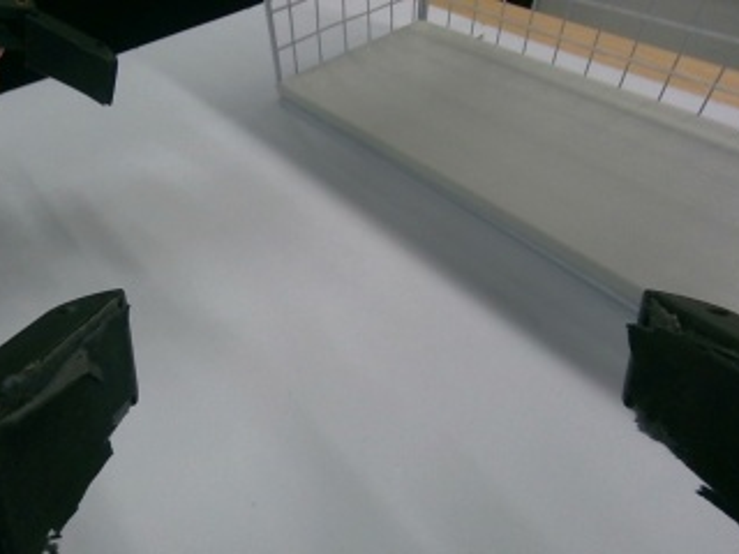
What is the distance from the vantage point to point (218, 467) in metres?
0.192

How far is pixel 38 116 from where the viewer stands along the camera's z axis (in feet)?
1.207

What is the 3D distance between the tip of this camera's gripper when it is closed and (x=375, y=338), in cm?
12.2

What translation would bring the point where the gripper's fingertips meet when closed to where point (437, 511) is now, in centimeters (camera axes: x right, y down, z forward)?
(2.3, 7.8, 7.0)

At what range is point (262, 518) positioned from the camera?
0.180 meters

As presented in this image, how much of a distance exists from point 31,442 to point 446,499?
15.8 cm

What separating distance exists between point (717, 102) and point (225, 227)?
33.5cm

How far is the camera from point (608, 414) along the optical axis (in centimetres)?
20.7

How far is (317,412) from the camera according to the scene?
0.208m

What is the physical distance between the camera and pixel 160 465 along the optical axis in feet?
0.632

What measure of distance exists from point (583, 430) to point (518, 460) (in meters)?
0.030

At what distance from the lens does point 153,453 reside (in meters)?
0.195

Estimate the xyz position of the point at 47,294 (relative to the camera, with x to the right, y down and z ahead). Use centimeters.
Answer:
(-16.9, 0.9, 25.0)

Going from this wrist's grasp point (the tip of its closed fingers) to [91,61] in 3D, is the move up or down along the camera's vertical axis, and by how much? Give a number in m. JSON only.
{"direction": "up", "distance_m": 0.097}

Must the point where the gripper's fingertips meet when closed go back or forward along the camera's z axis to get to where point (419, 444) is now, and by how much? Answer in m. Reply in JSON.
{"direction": "forward", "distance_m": 0.086}

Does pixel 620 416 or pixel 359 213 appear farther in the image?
pixel 359 213

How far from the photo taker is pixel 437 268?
261 mm

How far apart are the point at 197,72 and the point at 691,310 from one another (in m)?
0.420

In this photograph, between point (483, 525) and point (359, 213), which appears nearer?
point (483, 525)

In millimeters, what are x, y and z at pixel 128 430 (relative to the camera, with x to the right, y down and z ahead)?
(-100, 64, 201)

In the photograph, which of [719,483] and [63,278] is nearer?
[719,483]

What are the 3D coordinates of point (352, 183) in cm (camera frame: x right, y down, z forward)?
(-1.1, -5.7, 30.8)

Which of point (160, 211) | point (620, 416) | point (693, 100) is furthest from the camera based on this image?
point (693, 100)

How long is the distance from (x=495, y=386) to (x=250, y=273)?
132 millimetres

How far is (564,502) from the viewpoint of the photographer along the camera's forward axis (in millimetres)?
185

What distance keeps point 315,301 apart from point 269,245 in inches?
1.91

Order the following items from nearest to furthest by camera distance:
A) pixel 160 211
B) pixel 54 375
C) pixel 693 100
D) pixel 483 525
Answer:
pixel 54 375
pixel 483 525
pixel 160 211
pixel 693 100
